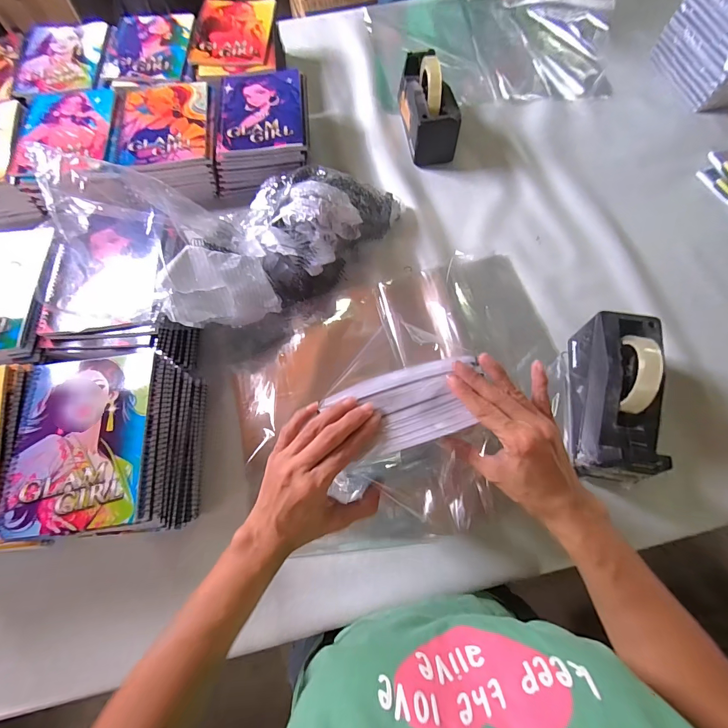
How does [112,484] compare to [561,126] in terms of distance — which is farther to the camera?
[561,126]

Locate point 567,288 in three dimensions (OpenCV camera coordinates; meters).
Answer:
(0.326, -0.121, 0.578)

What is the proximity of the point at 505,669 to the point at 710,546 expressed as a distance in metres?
1.313

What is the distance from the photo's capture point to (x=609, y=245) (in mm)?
603

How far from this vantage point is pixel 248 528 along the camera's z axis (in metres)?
0.310

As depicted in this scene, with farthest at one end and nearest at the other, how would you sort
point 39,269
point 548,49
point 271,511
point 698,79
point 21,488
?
1. point 548,49
2. point 698,79
3. point 39,269
4. point 21,488
5. point 271,511

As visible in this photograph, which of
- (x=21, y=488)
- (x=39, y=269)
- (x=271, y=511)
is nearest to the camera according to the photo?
(x=271, y=511)

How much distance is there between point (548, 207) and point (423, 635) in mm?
669

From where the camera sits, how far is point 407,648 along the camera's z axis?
0.240m

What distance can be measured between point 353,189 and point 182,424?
1.402ft

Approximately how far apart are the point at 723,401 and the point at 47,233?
96.0cm

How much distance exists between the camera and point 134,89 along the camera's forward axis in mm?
666

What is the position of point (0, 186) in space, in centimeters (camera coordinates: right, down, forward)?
(-61.5, -30.0, 61.1)

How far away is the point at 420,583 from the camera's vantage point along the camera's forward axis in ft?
1.473

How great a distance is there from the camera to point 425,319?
0.565 m

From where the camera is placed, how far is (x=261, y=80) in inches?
26.17

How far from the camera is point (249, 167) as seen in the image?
2.084 ft

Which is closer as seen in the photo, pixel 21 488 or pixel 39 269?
pixel 21 488

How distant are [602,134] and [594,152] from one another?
50mm

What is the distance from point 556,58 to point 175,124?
82.0 cm

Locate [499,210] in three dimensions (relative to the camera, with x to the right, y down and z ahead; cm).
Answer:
(24.1, -27.3, 64.3)

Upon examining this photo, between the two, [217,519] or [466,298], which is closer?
[217,519]

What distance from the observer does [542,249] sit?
0.614 m
